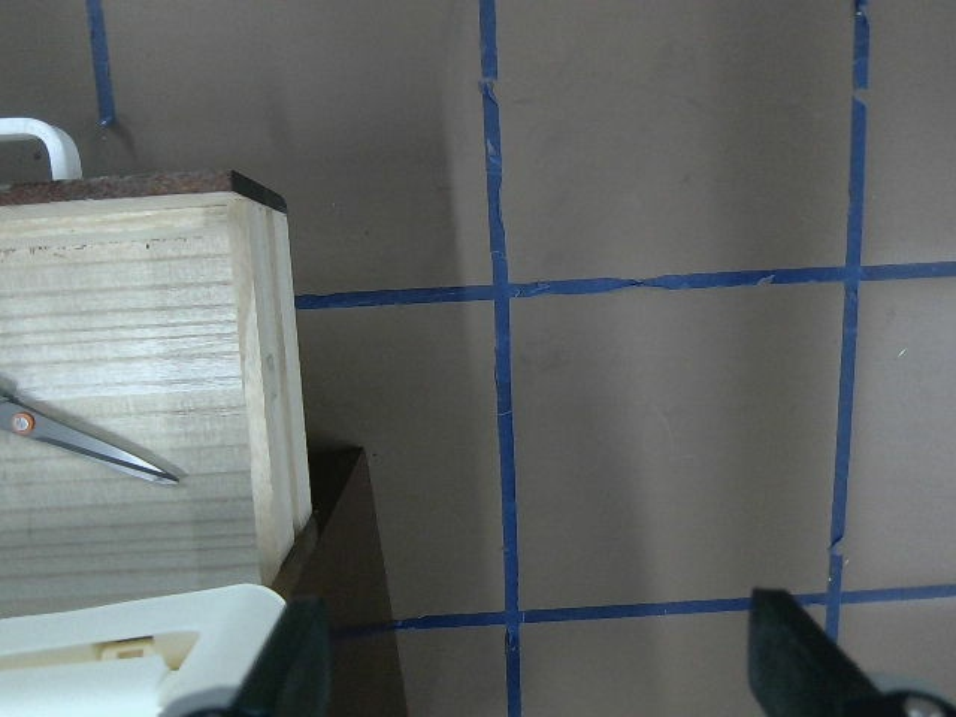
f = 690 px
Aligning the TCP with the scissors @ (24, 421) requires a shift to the left.
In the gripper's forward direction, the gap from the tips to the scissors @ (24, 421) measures 7in.
